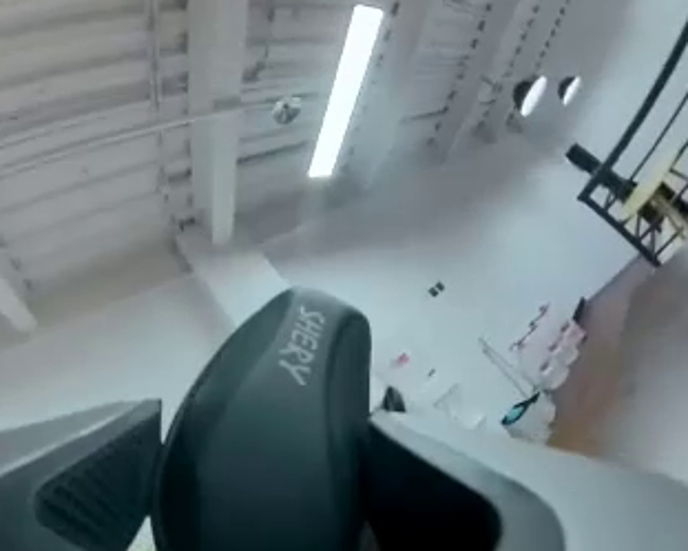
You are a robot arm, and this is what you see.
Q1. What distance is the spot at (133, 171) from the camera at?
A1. 191.5 centimetres.

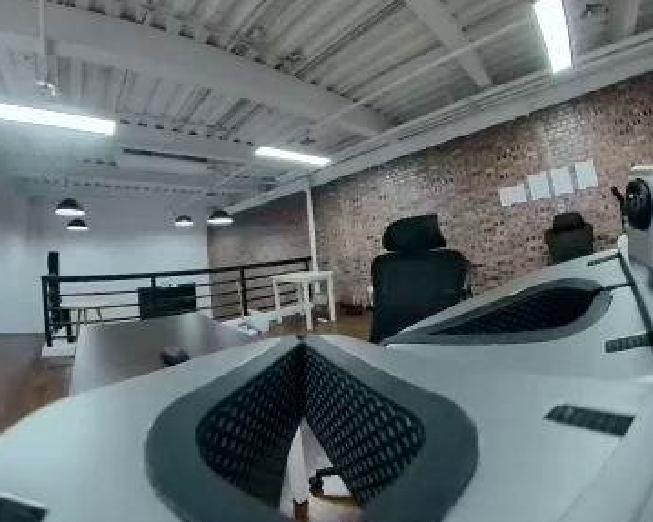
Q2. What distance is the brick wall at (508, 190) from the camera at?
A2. 308.4 centimetres.

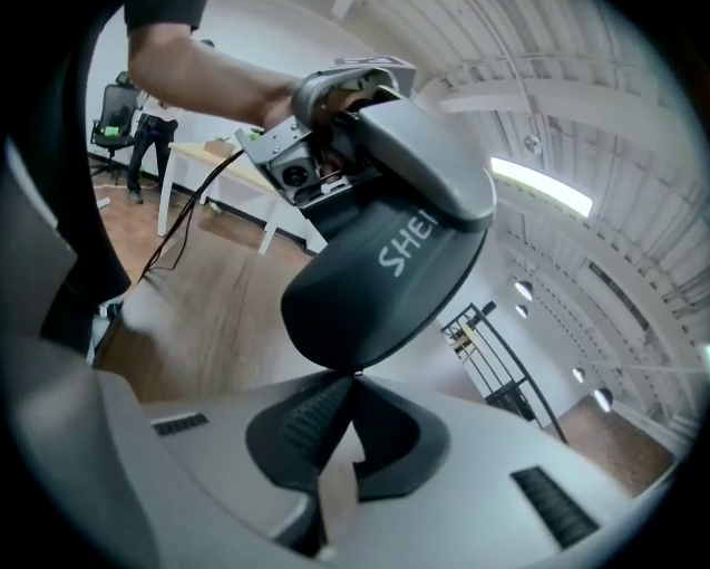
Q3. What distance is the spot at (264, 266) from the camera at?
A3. 42.5 centimetres.

